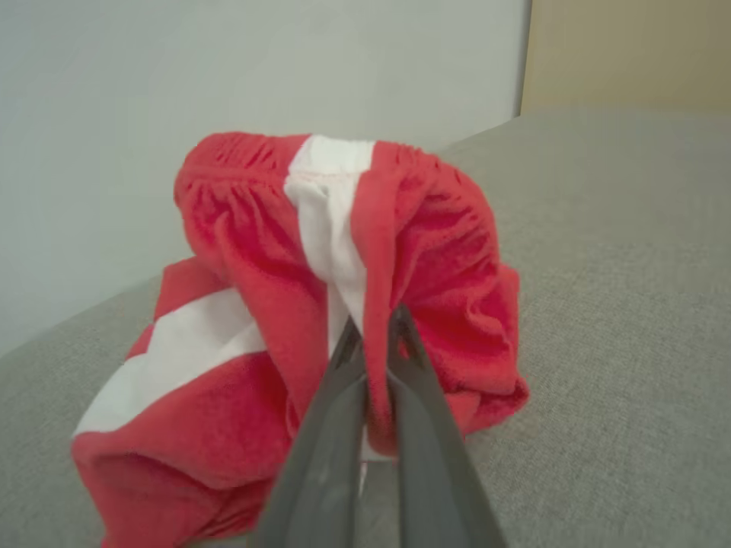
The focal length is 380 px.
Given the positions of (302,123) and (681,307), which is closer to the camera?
(681,307)

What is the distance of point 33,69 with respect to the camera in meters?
0.319

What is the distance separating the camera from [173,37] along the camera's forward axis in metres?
0.381

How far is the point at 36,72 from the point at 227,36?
177mm

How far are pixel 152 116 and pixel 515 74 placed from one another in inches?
29.11

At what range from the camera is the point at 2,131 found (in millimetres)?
316

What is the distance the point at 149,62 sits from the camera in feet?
1.227

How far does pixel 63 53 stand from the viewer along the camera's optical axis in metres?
0.329

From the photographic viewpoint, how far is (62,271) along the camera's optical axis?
37.4 cm

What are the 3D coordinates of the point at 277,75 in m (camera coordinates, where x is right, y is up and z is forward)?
(-0.102, 0.233, 0.464)

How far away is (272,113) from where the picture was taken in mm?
474

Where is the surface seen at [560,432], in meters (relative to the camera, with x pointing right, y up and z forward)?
(0.079, -0.064, 0.141)

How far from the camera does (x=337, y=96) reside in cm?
52.4

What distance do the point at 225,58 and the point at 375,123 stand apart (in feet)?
0.754

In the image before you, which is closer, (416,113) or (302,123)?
(302,123)

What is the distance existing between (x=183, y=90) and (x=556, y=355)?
423mm

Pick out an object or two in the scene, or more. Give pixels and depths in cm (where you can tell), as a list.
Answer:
- red-and-white garment [240, 228]
- grey seat [667, 304]: 19.3 cm

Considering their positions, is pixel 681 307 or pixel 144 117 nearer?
pixel 681 307
